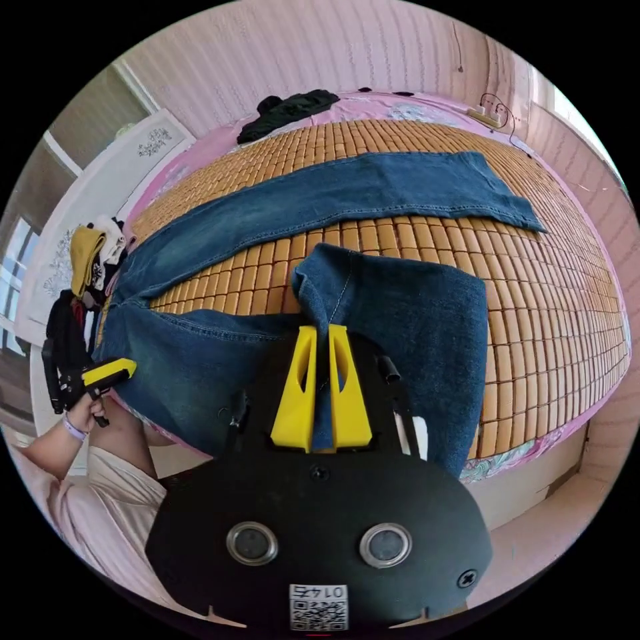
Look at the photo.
Prompt: what depth is the spot at (251, 177) at
Response: Approximately 15.1 inches.

Prompt: What depth does the camera see the spot at (362, 237) at?
Response: Approximately 9.4 inches.

Prompt: So how far away from us is the spot at (372, 231) in this picture?
Response: Approximately 9.3 inches.

Prompt: What's the depth of the spot at (281, 270) in this frame?
Response: Approximately 10.0 inches.

